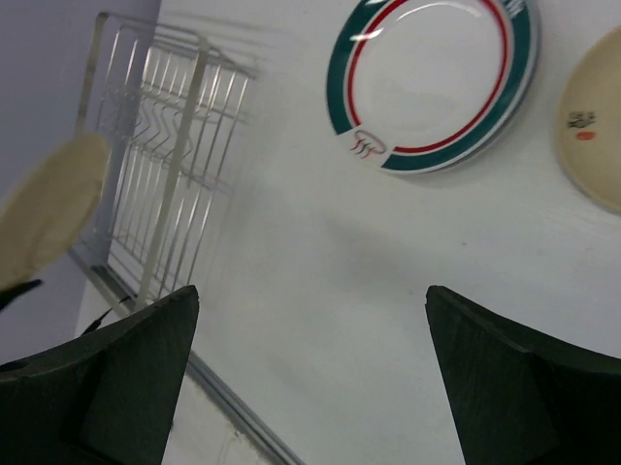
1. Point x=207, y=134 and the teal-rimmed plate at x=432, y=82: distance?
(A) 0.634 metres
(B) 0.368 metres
B
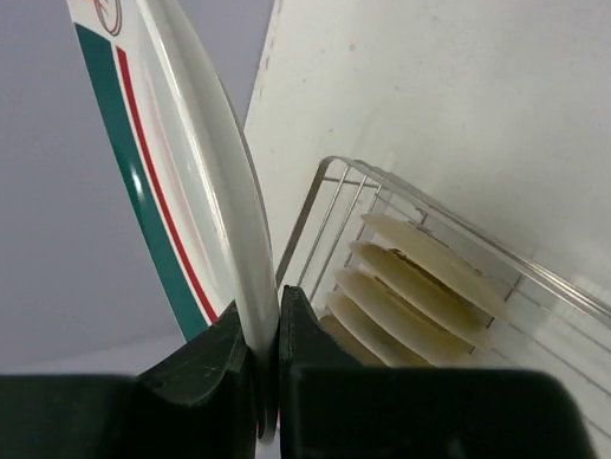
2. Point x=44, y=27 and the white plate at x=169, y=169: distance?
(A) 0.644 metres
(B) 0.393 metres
B
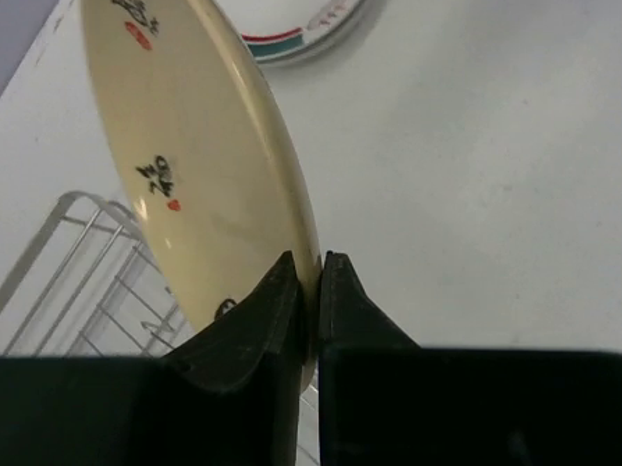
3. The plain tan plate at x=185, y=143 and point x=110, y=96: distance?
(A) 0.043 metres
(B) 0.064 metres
A
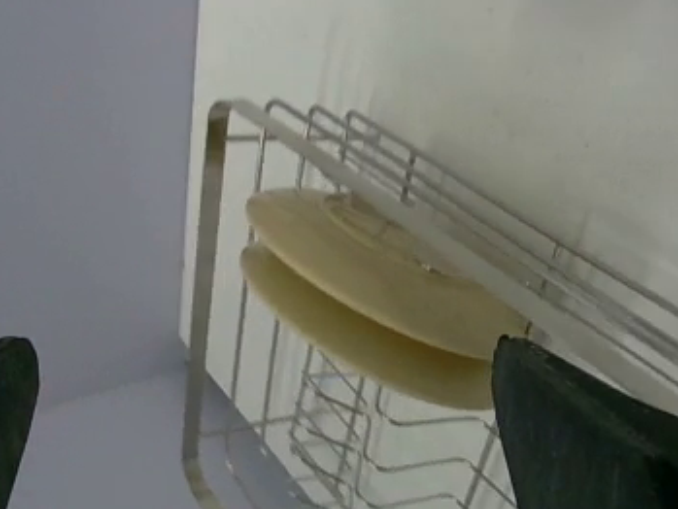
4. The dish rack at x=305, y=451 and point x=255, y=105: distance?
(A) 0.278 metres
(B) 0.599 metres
A
